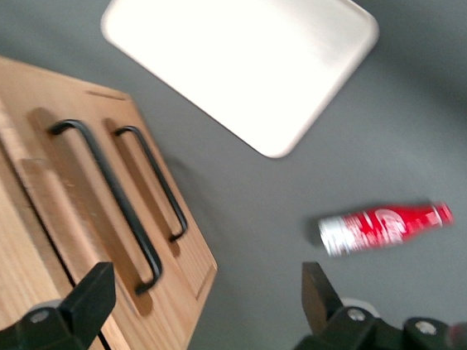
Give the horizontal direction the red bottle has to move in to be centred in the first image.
left
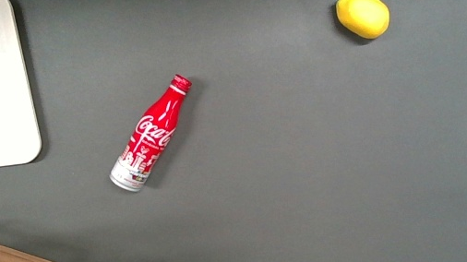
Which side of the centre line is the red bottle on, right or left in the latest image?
left
